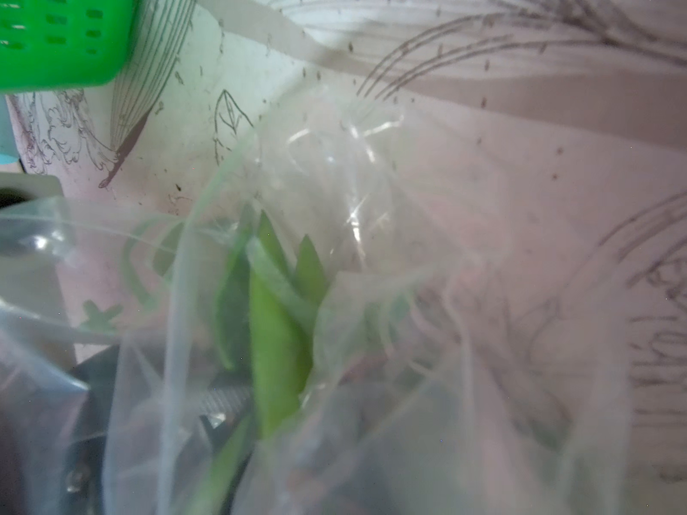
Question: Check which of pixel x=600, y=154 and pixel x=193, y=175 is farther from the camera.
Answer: Pixel x=193, y=175 is deeper.

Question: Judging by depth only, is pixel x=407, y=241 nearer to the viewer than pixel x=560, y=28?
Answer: no

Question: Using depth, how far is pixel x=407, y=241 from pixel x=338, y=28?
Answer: Just about 6.1 cm.

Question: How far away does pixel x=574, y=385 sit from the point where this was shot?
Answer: Close to 7.5 cm.

